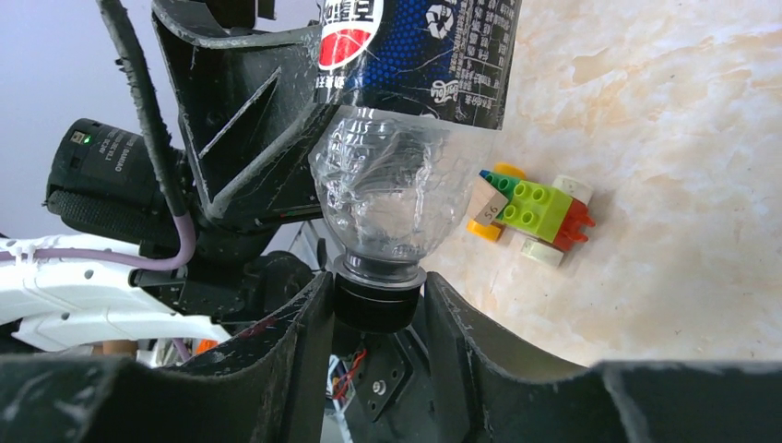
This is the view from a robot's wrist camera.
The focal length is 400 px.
Operator: By how much, and which way, is the bottle at (395, 161) off to the side of the gripper?
Robot: right: 0.005 m
Operator: The black cap at (375, 309): nearer than 0.04 m to the end effector's fingertips? (Y/N)
Robot: Y
Operator: Measured only along the gripper's pointing direction, how far away from the fingertips is the black label at (416, 54)?
Robot: about 0.008 m
Operator: The bottle at (395, 161) is how far from the camera?
Robot: about 0.106 m
